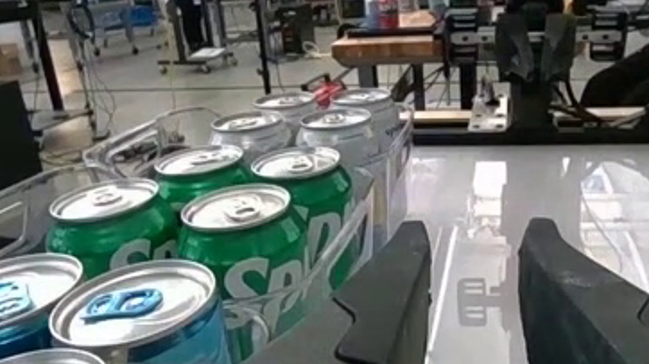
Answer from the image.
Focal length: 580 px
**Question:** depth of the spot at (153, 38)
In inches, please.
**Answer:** approx. 223.5 inches

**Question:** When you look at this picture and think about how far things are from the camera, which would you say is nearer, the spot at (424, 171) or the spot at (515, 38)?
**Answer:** the spot at (515, 38)

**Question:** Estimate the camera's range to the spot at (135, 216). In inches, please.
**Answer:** approx. 12.9 inches

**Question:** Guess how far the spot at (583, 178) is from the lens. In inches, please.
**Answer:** approx. 23.4 inches

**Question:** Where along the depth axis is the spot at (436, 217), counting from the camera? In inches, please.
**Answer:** approx. 21.8 inches

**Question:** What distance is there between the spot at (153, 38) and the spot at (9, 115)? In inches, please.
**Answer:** approx. 93.2 inches

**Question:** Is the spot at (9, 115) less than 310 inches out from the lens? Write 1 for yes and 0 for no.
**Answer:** 1

